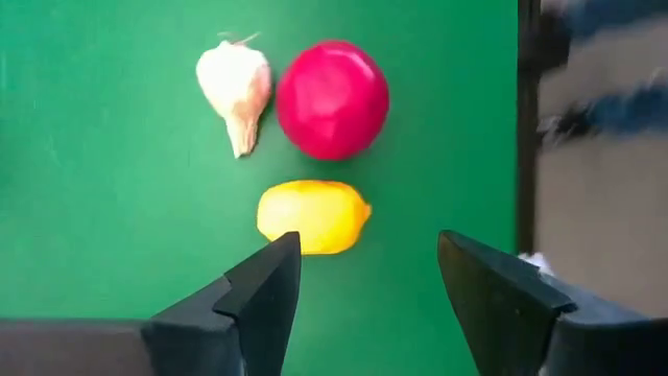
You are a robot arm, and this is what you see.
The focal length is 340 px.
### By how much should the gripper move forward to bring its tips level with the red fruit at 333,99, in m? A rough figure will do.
0.09 m ahead.

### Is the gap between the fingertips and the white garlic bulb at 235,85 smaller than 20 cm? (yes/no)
yes

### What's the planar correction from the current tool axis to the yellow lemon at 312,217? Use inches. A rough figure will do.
Go 1 in left and 1 in down.

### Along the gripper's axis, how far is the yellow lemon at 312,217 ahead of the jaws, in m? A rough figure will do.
Roughly 0.09 m.

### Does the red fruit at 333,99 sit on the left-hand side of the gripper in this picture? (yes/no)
yes

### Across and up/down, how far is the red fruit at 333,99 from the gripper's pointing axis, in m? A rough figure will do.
It's 0.01 m left and 0.04 m up.

